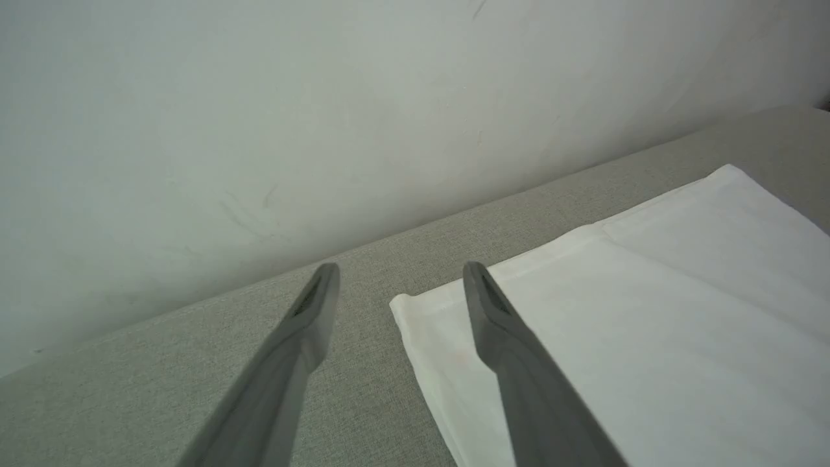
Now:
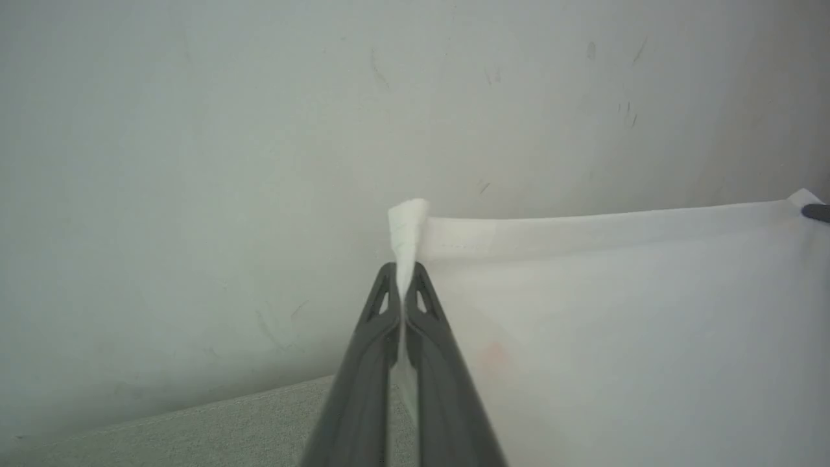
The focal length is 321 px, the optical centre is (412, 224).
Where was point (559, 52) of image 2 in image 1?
out of view
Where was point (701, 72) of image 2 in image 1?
out of view
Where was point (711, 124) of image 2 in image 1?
out of view
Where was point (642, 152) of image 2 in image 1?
out of view
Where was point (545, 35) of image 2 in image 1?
out of view
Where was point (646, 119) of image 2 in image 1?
out of view
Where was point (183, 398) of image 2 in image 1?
[180, 296]
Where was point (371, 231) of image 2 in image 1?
[324, 95]
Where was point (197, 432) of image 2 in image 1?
[186, 333]
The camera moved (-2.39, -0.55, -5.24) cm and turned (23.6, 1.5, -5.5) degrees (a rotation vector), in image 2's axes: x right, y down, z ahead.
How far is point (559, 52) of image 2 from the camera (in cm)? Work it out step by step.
In image 1: out of view, so can't triangulate
Estimated depth ≈ 23.8 cm
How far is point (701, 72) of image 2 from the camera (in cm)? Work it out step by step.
In image 1: out of view, so can't triangulate
Estimated depth ≈ 30.1 cm
